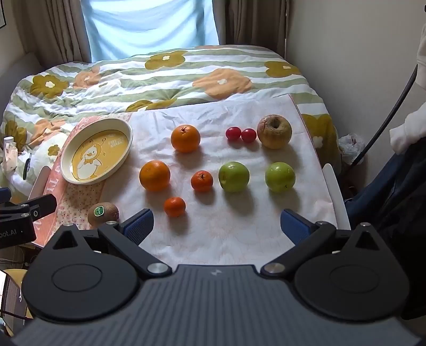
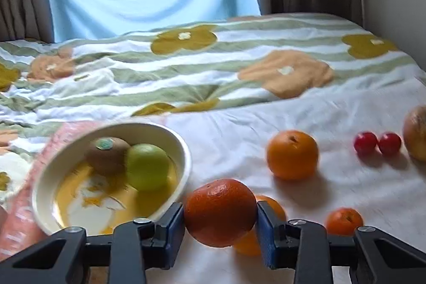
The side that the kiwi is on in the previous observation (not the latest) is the left.
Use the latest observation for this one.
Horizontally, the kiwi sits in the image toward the left.
